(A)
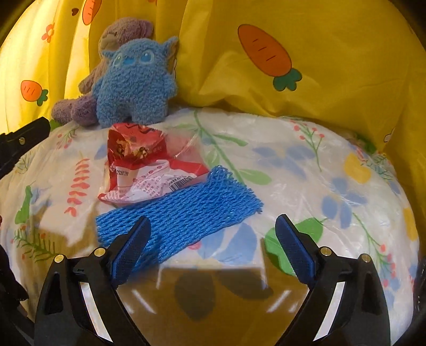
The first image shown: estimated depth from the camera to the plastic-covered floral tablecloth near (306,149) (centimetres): 24.5
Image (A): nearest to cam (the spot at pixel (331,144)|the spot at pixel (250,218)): spot at pixel (250,218)
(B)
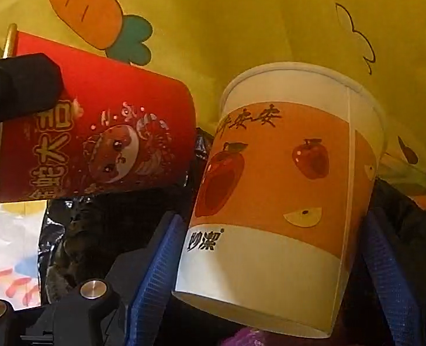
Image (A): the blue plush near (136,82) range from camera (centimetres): 25.3
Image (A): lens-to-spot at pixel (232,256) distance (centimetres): 13.8
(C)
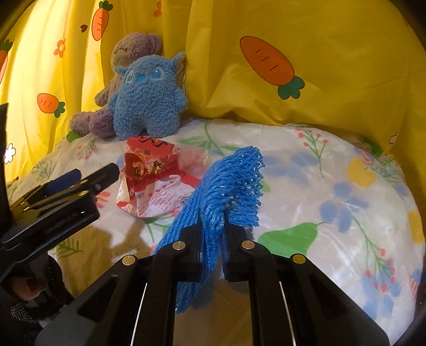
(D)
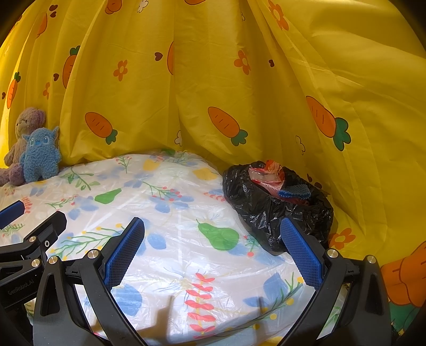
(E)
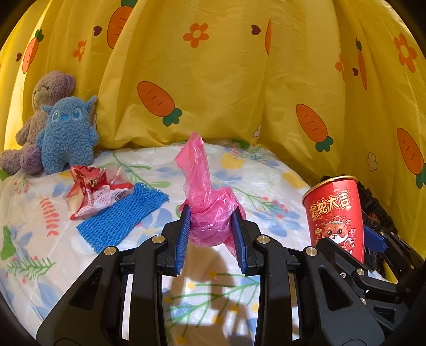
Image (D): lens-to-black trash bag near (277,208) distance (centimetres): 30.7
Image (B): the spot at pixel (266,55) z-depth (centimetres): 34.8
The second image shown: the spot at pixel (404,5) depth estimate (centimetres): 18.4
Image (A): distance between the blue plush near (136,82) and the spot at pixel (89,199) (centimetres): 22.2
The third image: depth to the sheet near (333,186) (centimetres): 21.0
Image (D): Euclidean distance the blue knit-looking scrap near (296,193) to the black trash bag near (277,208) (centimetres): 5.8
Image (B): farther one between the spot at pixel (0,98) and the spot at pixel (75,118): spot at pixel (75,118)
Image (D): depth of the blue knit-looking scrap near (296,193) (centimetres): 32.0
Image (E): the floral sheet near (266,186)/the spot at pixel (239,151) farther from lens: spot at pixel (239,151)
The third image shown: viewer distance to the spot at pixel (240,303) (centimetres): 11.8
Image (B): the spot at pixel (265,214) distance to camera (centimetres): 9.9
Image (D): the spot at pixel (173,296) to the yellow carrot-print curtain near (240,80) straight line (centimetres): 55.5
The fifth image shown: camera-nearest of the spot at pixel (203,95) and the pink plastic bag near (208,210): pink plastic bag near (208,210)
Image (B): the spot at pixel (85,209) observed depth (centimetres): 20.7
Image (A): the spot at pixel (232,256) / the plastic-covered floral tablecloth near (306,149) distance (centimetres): 21.4
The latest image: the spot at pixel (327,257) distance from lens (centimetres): 8.8
